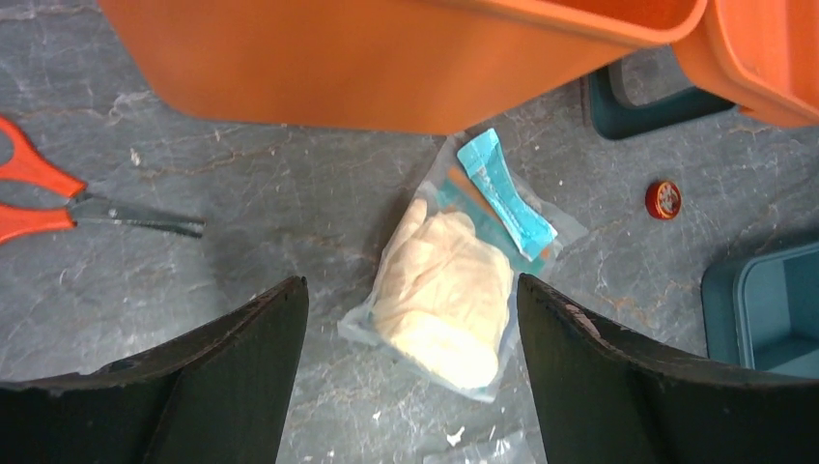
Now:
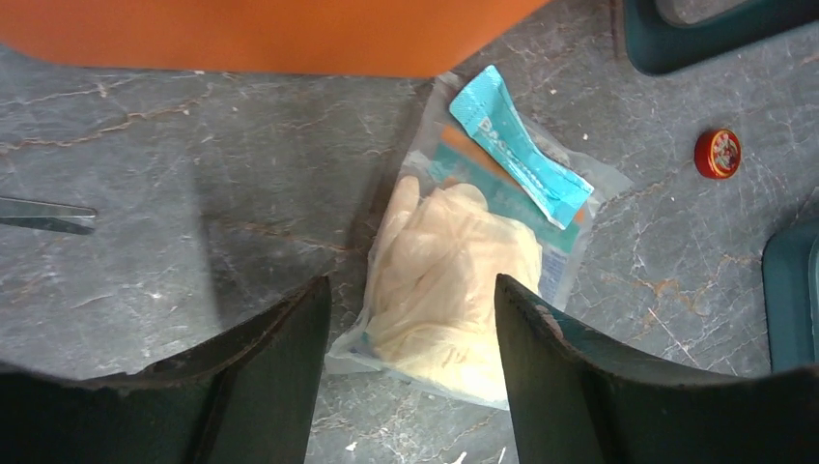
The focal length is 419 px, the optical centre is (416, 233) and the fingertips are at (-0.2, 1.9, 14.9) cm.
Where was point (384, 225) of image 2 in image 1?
[398, 231]
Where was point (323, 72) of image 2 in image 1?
[369, 128]
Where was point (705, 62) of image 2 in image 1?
[654, 131]
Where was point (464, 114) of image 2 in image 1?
[467, 160]
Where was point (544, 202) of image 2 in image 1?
[518, 237]
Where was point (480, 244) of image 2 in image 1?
[466, 260]
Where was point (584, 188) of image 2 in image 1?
[550, 232]
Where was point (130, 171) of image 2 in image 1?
[231, 194]
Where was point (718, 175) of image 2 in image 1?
[663, 216]
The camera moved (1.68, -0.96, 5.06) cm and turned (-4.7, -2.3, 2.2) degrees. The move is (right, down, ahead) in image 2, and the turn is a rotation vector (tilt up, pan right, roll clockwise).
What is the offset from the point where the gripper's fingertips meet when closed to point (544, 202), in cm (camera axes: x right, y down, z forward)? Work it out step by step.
In image 1: (518, 237)
Lens distortion: too large to triangulate
Estimated depth ≈ 17.7 cm
Right of the camera = (x − centre x) × depth / focal length = (544 − 416) × 17.7 / 419 = 5.4 cm
Down from the camera = (y − centre y) × depth / focal length = (202 − 233) × 17.7 / 419 = -1.3 cm
Offset = (right, down, depth) − fingertips = (5.4, -1.3, 17.7) − (-0.2, 1.9, 14.9) = (5.6, -3.2, 2.8) cm
Is that point where the fingertips would close? no
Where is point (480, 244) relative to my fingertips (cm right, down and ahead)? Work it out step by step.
In image 1: (466, 260)
Lens distortion: small
With the camera's turn undone = (466, 260) rotated by (4.7, 2.3, -2.2) degrees = (483, 223)
Disparity in y = 223 − 244 = -21 px
Pixels from centre = 223 − 233 = -10 px
Depth = (focal length × move down − pixels from centre × move ahead) / disparity = (419 × (-0.96) − (-10) × 5.06) / (-21) = (-402.24 − (-50.6)) / (-21) = -351.64 / (-21) = 16.7 cm
Right of the camera = (x − centre x) × depth / focal length = (480 − 416) × 16.7 / 419 = 2.6 cm
Down from the camera = (y − centre y) × depth / focal length = (244 − 233) × 16.7 / 419 = 0.4 cm
Offset = (right, down, depth) − fingertips = (2.6, 0.4, 16.7) − (-0.2, 1.9, 14.9) = (2.8, -1.5, 1.8) cm
Is that point where the fingertips would close? no
